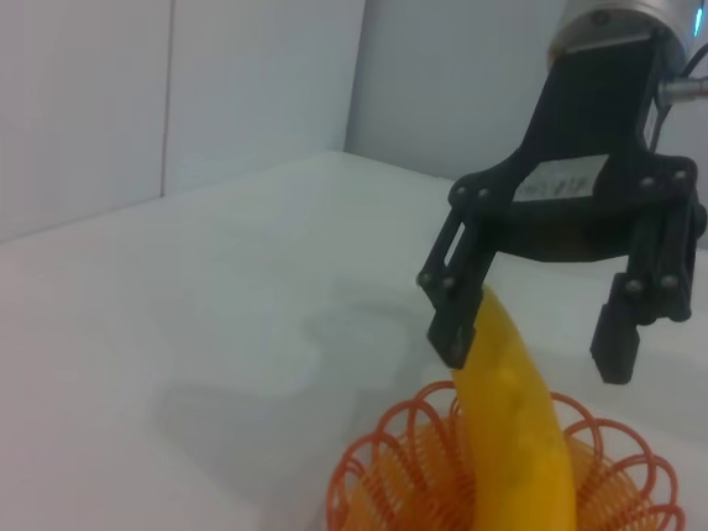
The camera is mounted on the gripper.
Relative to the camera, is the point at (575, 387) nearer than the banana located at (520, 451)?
No.
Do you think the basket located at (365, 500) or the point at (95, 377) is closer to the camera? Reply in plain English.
Of the point at (95, 377) and the basket located at (365, 500), the one nearer the lens is the basket located at (365, 500).
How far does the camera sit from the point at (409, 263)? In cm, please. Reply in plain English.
The range from the camera to the point at (409, 263) is 62.3 centimeters.
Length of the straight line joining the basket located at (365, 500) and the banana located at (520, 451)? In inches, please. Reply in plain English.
The distance from the basket located at (365, 500) to the banana located at (520, 451) is 2.5 inches.
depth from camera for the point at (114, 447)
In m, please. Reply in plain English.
The estimated depth of the point at (114, 447) from the camera is 0.347 meters.
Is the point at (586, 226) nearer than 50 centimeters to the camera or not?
Yes.
